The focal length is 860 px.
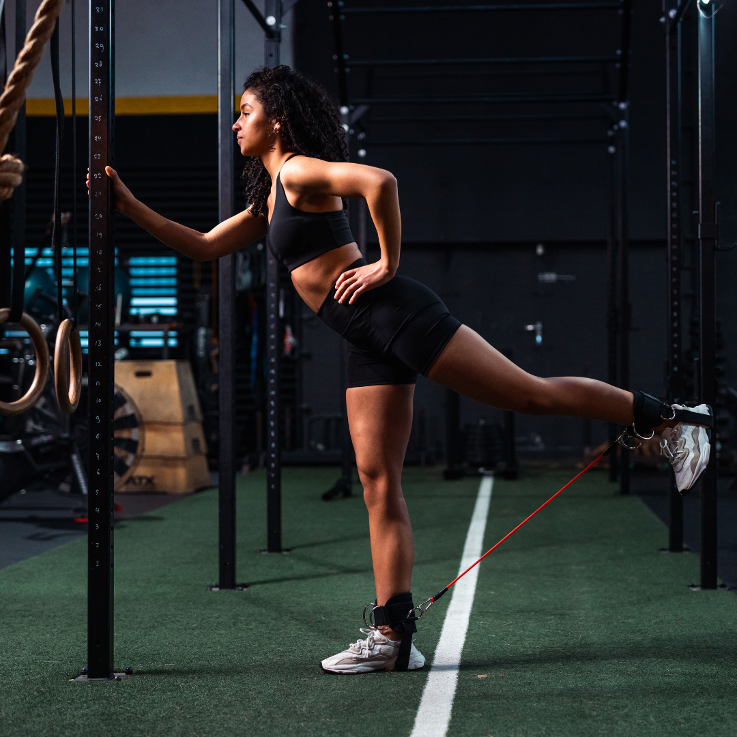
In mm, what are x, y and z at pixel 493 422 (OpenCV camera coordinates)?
(1211, 518, 8305)

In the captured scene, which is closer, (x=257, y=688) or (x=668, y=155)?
(x=257, y=688)

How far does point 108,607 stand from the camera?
6.98 feet

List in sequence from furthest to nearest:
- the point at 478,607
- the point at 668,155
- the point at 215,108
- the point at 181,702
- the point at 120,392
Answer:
1. the point at 215,108
2. the point at 120,392
3. the point at 668,155
4. the point at 478,607
5. the point at 181,702

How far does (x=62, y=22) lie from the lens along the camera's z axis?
6.93 meters

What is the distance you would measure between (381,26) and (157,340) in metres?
4.08

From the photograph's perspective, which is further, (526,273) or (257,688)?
(526,273)

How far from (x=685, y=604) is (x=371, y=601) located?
1070 mm

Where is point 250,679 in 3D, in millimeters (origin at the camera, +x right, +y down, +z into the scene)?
(-293, 770, 2127)

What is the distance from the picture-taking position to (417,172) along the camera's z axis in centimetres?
912

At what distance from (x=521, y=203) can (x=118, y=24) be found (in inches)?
170

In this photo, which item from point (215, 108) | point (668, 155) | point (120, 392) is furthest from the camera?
point (215, 108)

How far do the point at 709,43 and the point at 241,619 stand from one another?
2.65 m

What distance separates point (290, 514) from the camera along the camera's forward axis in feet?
17.2

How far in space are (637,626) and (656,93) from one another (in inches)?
299

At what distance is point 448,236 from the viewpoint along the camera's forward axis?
9.04 meters

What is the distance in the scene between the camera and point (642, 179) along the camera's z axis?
892 cm

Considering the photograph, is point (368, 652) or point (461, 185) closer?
point (368, 652)

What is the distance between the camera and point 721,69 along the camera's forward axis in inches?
294

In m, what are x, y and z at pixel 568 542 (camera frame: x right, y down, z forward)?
(0.98, 0.85, 4.20)

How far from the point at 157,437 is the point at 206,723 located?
4.66 m

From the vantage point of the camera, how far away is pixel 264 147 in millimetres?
2209

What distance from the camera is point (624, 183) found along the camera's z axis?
19.5ft
